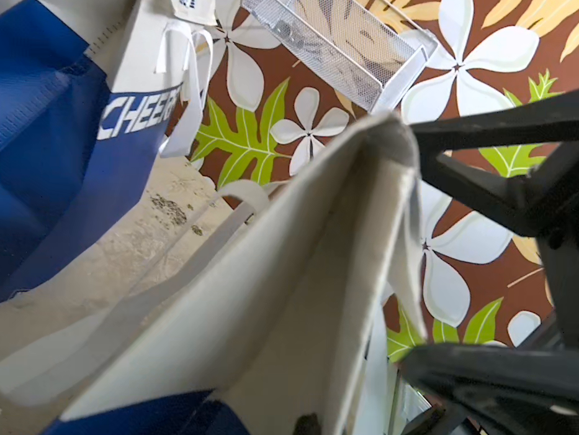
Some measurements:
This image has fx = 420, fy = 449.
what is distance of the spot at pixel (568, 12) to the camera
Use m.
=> roughly 0.577 metres
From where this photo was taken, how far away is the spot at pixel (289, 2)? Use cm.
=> roughly 72.0 centimetres
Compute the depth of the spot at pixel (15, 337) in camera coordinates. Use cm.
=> roughly 32.1 centimetres
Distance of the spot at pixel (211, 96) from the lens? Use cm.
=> roughly 80.5 centimetres
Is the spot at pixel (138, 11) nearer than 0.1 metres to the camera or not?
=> nope
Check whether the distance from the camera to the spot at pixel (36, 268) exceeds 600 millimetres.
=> nope
